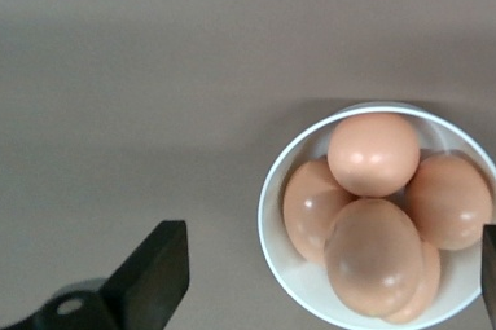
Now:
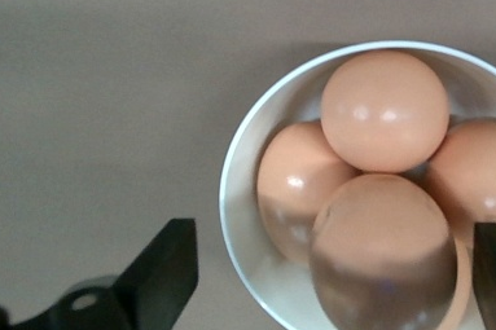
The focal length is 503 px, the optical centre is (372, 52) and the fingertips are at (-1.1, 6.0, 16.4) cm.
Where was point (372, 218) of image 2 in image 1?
[365, 230]
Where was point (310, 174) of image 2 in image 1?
[321, 198]
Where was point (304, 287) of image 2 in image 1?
[320, 280]
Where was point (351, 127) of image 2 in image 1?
[349, 167]
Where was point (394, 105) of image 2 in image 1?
[379, 152]
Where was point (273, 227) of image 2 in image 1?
[296, 236]
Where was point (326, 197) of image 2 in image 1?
[334, 216]
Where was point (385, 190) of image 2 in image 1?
[373, 211]
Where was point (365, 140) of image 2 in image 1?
[359, 176]
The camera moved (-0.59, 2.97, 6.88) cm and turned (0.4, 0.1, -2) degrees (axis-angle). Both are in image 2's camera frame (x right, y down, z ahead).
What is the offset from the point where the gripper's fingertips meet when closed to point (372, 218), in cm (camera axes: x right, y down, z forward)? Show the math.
Match in image 1: (365, 230)
Lens distortion: small
With the camera's turn undone = (365, 230) rotated by (-0.4, -0.1, 2) degrees = (358, 234)
Shift in y = 234 - 218 = 16 px
Pixels from centre = 234 - 52 = 182 px
Depth = (focal length * move down - pixels from centre * move ahead) / shift = (503 * 2.97 - 182 * 6.88) / 16 = (1493.91 - 1252.16) / 16 = 241.75 / 16 = 15.1 cm
Right of the camera = (x - centre x) * depth / focal length = (372 - 372) * 15.1 / 503 = 0.0 cm
Down from the camera = (y - centre y) * depth / focal length = (218 - 52) * 15.1 / 503 = 5.0 cm
From the fingertips = (right, down, depth) - fingertips = (0.0, 5.0, 15.1) - (-1.1, 6.0, 16.4) = (1.1, -1.0, -1.3) cm
Between the fingers? maybe
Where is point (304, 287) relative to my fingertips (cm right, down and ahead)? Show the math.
Match in image 1: (320, 280)
Lens distortion: small
With the camera's turn undone = (320, 280) rotated by (-0.4, -0.1, 2) degrees = (311, 282)
Shift in x = 311 - 304 = 7 px, too small to triangulate
Depth ≈ 18.6 cm
Right of the camera = (x - centre x) * depth / focal length = (304 - 372) * 18.6 / 503 = -2.5 cm
Down from the camera = (y - centre y) * depth / focal length = (287 - 52) * 18.6 / 503 = 8.7 cm
From the fingertips = (right, down, depth) - fingertips = (-2.5, 8.7, 18.6) - (-1.1, 6.0, 16.4) = (-1.4, 2.7, 2.2) cm
Between the fingers? no
